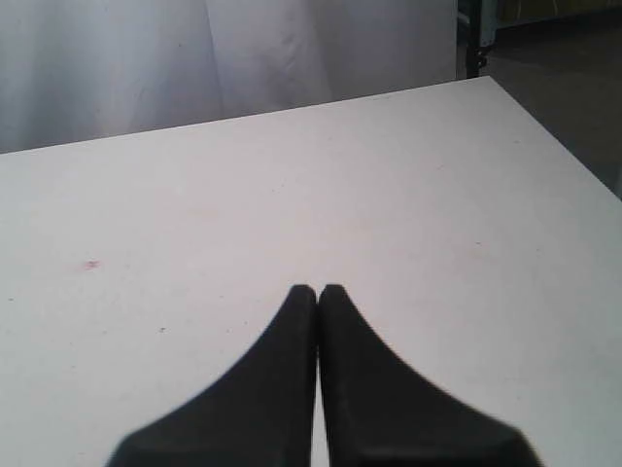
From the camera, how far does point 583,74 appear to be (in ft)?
7.307

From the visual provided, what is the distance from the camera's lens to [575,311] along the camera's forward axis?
1.064 feet

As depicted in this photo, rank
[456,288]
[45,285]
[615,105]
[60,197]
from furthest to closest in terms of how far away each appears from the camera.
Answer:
[615,105], [60,197], [45,285], [456,288]

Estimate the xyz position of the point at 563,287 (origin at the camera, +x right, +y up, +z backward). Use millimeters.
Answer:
(180, -53, -343)

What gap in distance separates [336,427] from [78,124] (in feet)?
2.869

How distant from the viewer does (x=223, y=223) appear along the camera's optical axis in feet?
1.543

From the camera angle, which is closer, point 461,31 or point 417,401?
point 417,401

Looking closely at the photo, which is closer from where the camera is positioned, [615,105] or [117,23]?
[117,23]

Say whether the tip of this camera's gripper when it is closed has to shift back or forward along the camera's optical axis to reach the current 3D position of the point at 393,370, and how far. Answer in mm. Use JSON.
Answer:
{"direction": "back", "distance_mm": 43}

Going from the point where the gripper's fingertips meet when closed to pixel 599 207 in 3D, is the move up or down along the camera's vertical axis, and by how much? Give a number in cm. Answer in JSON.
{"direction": "up", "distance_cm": 3.8}

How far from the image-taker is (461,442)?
0.053 metres

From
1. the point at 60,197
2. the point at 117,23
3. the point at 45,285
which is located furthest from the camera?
the point at 117,23

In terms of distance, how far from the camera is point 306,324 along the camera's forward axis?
9.5 centimetres

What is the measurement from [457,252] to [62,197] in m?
0.442

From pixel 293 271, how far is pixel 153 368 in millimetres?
128

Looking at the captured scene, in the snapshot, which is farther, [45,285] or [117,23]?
[117,23]

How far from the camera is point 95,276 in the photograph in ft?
1.409

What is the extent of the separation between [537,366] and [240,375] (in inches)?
10.83

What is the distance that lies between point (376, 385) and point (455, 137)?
509mm

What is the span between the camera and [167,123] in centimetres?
81.3

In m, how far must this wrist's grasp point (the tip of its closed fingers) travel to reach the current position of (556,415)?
0.216

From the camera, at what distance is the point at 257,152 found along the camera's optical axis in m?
0.585

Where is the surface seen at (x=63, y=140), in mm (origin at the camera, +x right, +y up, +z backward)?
(-429, 127, -842)

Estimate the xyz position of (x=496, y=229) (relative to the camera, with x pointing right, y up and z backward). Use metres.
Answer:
(0.156, -0.013, -0.404)

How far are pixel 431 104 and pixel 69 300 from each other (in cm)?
47.3

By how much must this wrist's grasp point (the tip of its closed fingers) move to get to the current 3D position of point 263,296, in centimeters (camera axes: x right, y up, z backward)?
(-3.8, -3.2, -25.9)

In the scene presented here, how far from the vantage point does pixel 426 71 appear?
80.9cm
